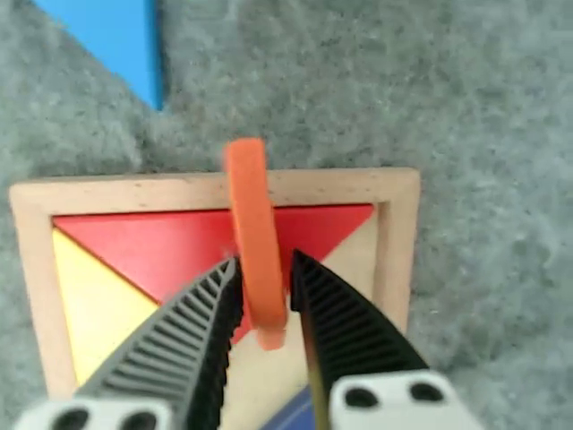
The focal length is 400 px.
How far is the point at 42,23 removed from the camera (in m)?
0.113

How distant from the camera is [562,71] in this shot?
132 mm

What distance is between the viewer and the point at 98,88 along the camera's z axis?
0.119m

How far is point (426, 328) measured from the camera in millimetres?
154

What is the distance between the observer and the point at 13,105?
0.118 meters

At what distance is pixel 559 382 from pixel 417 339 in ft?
0.223

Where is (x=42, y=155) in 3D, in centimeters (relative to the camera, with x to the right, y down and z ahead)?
(-7.3, -1.8, 12.3)

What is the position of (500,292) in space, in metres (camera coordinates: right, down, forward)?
(0.081, 0.029, 0.153)

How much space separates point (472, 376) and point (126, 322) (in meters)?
0.133

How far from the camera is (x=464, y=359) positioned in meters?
0.160

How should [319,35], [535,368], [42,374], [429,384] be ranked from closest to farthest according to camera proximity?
[429,384] → [319,35] → [42,374] → [535,368]

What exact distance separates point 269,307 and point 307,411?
68 mm

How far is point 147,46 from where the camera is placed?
0.110 metres

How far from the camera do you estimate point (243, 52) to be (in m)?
0.121

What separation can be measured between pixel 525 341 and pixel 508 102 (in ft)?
0.307

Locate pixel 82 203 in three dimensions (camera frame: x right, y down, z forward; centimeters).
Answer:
(-5.9, -0.4, 11.8)

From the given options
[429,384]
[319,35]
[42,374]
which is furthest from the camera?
[42,374]

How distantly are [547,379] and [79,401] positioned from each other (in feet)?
0.578

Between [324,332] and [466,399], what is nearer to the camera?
[324,332]

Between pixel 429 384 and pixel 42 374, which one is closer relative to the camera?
pixel 429 384

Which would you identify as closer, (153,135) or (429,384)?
(429,384)

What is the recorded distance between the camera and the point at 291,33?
12.1 cm

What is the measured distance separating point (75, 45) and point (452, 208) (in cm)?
12.9
